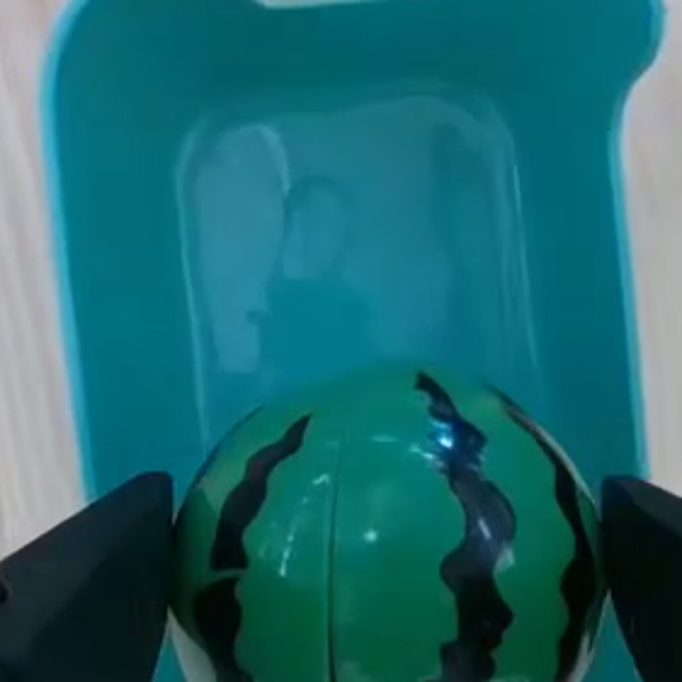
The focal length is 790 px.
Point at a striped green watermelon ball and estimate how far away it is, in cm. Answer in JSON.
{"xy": [389, 583], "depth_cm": 8.5}
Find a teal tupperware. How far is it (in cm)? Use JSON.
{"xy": [336, 163], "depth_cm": 18.7}
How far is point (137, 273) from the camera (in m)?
0.162
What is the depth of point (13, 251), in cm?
18.8
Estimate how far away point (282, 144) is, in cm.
18.6
